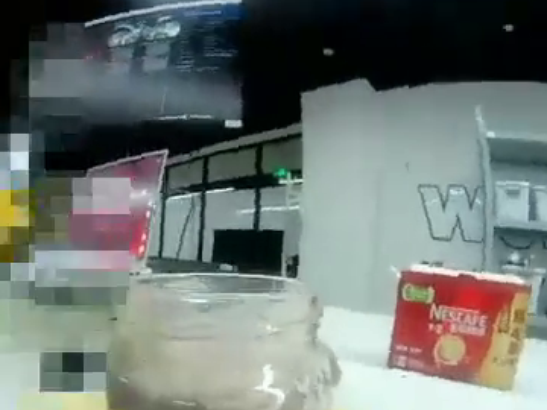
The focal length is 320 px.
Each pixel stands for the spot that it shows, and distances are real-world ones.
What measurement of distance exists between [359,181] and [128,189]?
236.8 centimetres

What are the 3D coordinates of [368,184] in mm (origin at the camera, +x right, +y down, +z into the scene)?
(827, -199, 2722)

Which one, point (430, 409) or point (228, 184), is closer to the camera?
point (430, 409)

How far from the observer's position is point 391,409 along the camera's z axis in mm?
328

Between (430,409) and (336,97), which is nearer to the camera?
(430,409)

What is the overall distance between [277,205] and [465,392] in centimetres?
359.3

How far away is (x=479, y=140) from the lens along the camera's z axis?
2337mm

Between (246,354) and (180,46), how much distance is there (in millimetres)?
726

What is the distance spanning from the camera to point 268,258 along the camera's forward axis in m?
3.275

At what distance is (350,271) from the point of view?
2.671 m

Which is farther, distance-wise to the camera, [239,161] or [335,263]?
[239,161]

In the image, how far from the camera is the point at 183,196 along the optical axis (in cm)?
481.7

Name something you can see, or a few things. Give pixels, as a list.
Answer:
- clear glass jar [216,407]

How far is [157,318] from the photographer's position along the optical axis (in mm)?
77

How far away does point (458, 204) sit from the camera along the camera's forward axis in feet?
7.878

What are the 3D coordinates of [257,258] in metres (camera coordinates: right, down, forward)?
(-0.168, 0.574, 3.384)

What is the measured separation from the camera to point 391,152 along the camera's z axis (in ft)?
9.209

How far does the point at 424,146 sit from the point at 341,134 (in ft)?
2.542
